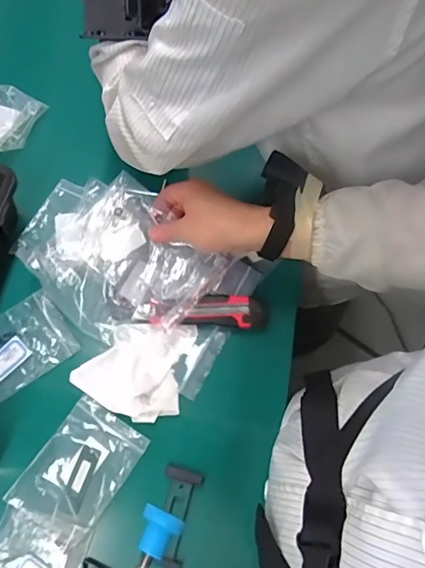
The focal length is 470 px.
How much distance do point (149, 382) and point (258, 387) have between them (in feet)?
0.462

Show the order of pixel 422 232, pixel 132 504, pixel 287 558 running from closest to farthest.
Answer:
pixel 287 558
pixel 422 232
pixel 132 504

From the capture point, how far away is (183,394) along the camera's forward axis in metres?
0.548

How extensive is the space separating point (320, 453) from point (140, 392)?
0.727 feet

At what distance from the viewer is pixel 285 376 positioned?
0.612 metres

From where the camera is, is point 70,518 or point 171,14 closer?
point 171,14

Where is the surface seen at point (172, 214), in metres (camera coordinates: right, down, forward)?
(-0.049, -0.086, 0.570)

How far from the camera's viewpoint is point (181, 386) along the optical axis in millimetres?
549

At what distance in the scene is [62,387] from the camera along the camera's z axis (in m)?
0.547

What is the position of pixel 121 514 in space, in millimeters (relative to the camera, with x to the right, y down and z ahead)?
(-96, 240, 502)

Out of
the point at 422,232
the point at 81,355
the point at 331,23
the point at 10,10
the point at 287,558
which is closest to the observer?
the point at 331,23

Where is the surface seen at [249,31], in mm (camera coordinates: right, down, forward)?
(28, -192, 349)

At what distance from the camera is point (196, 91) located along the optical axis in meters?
0.408

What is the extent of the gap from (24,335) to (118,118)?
0.278 metres

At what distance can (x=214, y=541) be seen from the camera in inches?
22.57

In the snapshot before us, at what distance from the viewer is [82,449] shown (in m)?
0.518

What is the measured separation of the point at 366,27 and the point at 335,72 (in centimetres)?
4.6

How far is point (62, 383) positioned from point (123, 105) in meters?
0.319

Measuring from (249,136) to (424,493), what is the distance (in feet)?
1.103

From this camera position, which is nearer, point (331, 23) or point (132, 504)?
point (331, 23)

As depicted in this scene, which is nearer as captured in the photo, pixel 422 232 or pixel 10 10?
pixel 422 232

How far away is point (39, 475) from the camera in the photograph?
1.604 feet

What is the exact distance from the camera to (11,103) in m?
0.661
